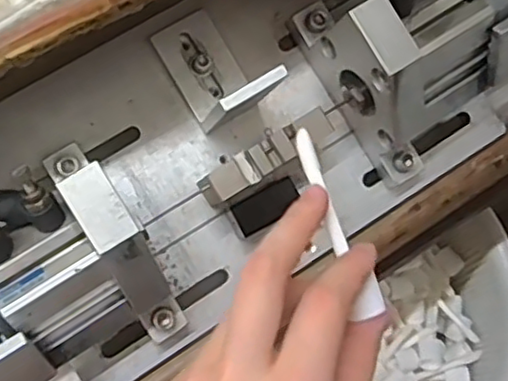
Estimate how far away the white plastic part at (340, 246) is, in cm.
27.4
